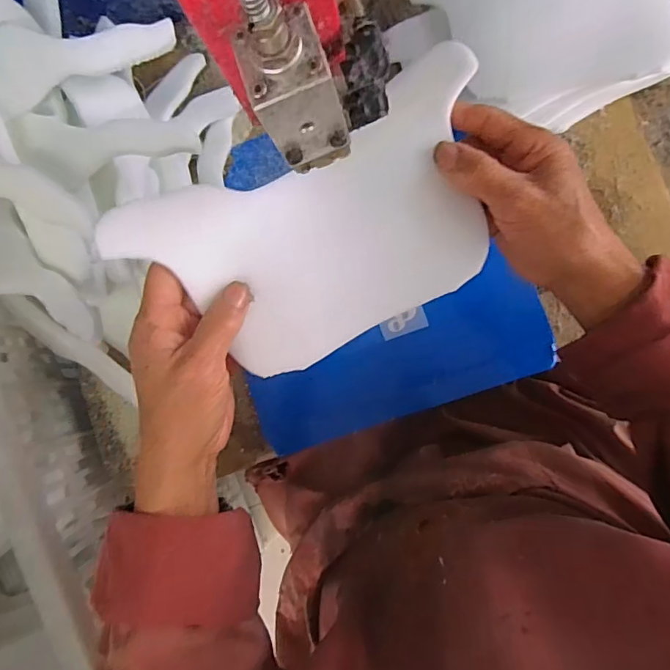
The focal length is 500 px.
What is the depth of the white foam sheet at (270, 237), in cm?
31.8
